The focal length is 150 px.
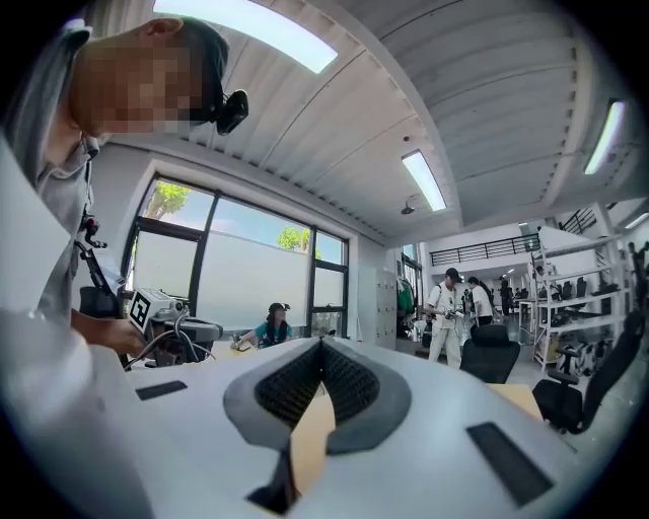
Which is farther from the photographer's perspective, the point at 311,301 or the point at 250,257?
the point at 311,301

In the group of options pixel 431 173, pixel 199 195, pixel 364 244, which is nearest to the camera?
pixel 431 173

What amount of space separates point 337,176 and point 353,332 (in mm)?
2744

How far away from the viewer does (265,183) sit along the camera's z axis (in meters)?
1.86

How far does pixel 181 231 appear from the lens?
4.826 ft

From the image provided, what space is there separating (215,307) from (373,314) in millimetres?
2446

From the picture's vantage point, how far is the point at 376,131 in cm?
123.9

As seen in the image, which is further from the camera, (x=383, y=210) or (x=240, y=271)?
(x=383, y=210)

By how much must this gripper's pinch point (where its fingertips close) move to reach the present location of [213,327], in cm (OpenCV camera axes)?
(-18.5, 6.3, 12.0)

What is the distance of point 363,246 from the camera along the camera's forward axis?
127.08 inches

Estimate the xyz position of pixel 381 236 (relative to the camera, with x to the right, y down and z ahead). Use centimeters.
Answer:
(145.9, -62.7, 360.9)

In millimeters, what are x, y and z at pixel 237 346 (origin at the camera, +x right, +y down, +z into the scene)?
(-838, 834, 1306)

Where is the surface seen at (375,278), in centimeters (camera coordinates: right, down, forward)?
(95.5, 28.7, 266.1)

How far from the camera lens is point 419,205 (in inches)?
92.32

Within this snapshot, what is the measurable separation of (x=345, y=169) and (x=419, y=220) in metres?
2.00

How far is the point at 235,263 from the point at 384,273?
101.31 inches

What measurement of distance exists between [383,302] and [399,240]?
166.3 cm

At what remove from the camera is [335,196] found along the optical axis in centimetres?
238.5

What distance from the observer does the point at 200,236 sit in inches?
63.60

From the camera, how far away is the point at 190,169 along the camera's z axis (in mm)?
1324

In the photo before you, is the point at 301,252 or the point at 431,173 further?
the point at 301,252

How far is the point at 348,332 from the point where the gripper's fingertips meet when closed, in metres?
3.19

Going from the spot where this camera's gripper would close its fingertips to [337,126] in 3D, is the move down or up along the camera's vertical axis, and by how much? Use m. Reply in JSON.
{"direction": "up", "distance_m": 1.412}

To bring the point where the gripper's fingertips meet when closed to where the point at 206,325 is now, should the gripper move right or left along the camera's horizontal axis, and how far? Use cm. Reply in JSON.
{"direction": "left", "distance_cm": 20.1}

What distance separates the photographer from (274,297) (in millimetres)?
2203

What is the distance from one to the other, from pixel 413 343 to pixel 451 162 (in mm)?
3318

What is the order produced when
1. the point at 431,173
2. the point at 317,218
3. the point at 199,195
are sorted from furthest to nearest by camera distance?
the point at 317,218, the point at 199,195, the point at 431,173
